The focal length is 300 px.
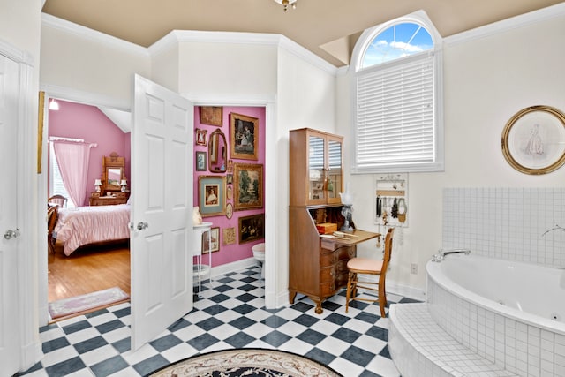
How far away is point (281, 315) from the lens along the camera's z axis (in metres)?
2.98

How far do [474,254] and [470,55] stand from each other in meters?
2.03

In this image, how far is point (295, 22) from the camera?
290cm

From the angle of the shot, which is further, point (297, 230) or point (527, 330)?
point (297, 230)

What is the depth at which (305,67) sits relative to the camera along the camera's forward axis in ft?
11.8

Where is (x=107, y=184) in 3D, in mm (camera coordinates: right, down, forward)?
(-4758, -120, 8086)

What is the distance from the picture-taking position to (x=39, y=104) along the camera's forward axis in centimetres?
248

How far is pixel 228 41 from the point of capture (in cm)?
312

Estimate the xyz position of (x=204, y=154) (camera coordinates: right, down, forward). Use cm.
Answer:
(-107, -46, 409)

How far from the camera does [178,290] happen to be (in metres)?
2.92

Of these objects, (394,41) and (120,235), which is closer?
(394,41)

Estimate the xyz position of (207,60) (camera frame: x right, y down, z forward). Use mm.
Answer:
(-780, -1338, 3113)

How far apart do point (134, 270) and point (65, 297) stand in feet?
5.99

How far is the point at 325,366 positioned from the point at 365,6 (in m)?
2.96

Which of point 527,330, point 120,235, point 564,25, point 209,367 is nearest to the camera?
point 527,330

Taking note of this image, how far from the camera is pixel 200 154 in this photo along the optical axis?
4047 millimetres

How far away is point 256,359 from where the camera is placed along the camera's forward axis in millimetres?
2205

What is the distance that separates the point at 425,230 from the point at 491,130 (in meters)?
1.21

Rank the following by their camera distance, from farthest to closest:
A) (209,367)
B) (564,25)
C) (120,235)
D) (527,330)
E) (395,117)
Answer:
(120,235) > (395,117) > (564,25) > (209,367) > (527,330)

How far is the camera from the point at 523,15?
8.95ft

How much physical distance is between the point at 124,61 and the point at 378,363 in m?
3.80

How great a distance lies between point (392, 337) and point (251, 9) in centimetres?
295
